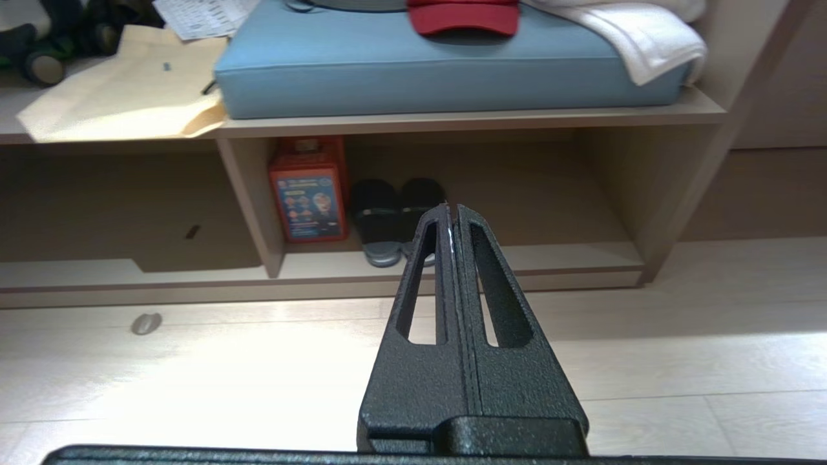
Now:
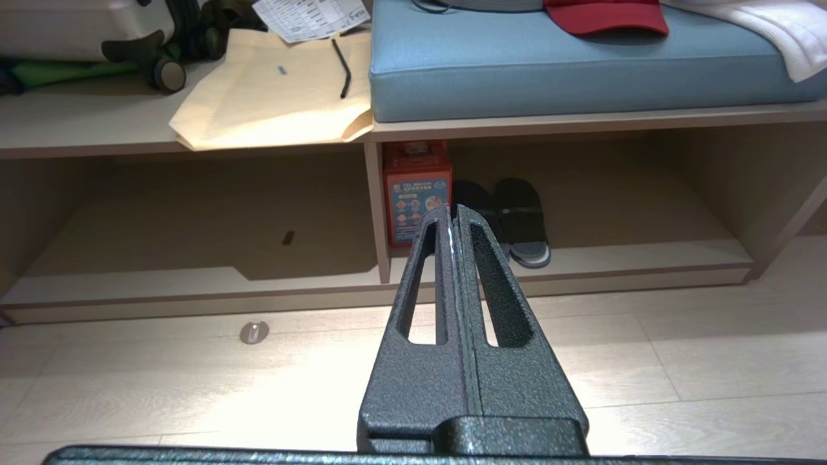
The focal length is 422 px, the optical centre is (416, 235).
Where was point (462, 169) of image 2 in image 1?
[374, 168]
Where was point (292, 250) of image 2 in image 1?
[191, 244]
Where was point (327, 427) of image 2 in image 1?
[194, 417]
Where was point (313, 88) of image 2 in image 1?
[187, 84]
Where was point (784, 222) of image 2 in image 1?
[665, 225]
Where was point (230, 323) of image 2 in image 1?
[122, 314]
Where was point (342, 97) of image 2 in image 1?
[204, 93]
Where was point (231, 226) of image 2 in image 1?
[140, 219]
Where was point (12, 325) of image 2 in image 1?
out of view
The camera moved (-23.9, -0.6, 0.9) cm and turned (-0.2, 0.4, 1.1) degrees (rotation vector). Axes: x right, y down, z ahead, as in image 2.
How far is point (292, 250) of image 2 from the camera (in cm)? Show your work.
In image 1: (191, 244)
Lens distortion: small
Corrected for the turn = (191, 244) rotated by (0.2, -0.4, -1.1) degrees = (187, 247)
Parallax in x = 187 − 292 = -105 px
Pixels from centre = 187 − 416 = -229 px
Depth = (focal length × move right − pixels from centre × move ahead) / parallax = (422 × (-23.9) − (-229) × 0.9) / (-105) = (-10085.8 − (-206.1)) / (-105) = -9879.7 / (-105) = 94.1 cm
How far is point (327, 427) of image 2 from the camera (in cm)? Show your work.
In image 1: (194, 417)
Lens distortion: small
Corrected for the turn = (194, 417) rotated by (0.2, -0.4, -1.1) degrees = (194, 420)
Parallax in x = 194 − 327 = -133 px
Pixels from centre = 194 − 416 = -222 px
Depth = (focal length × move right − pixels from centre × move ahead) / parallax = (422 × (-23.9) − (-222) × 0.9) / (-133) = (-10085.8 − (-199.8)) / (-133) = -9886 / (-133) = 74.3 cm
